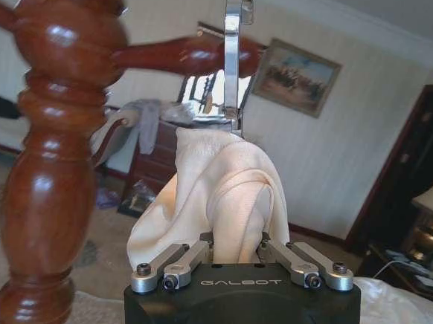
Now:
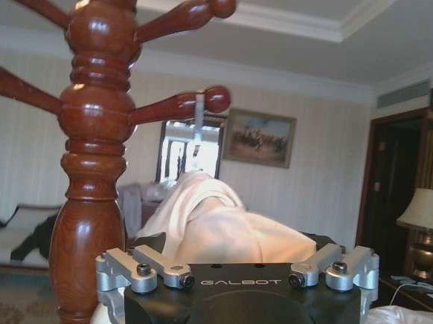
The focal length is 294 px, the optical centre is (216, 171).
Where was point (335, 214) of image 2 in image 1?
[351, 175]
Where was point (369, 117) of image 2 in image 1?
[424, 81]
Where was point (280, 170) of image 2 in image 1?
[308, 118]
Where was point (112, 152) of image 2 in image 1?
[87, 101]
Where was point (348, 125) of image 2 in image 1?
[397, 86]
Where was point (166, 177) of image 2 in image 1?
[189, 100]
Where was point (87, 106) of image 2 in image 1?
[54, 30]
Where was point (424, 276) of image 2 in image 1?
[419, 257]
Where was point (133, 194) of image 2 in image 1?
[152, 110]
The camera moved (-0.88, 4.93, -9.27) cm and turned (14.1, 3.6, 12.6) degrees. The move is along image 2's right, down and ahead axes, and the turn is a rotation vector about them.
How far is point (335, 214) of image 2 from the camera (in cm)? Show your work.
Same point in image 1: (351, 175)
Lens distortion: small
Corrected for the turn = (351, 175) rotated by (-14.1, -3.6, -12.6) degrees = (337, 219)
Shift in y = 219 - 214 = 5 px, too small to triangulate
Estimated depth ≈ 365.7 cm
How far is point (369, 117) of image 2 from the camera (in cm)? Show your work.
Same point in image 1: (424, 81)
Lens distortion: small
Corrected for the turn = (424, 81) rotated by (-14.1, -3.6, -12.6) degrees = (372, 121)
Shift in y = 121 - 117 = 4 px, too small to triangulate
Estimated depth ≈ 367.3 cm
